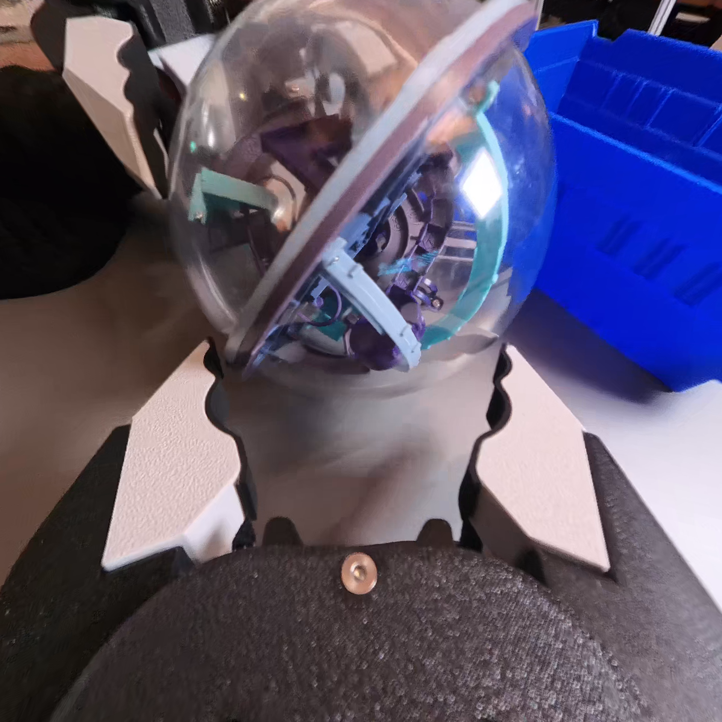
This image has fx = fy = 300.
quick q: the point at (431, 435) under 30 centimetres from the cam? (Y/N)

Y.

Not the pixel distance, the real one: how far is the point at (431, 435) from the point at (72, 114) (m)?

0.348 metres.

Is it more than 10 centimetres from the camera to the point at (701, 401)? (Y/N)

Y.

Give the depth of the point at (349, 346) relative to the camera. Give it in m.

0.100 metres.

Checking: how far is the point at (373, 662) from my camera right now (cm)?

4.1 centimetres.

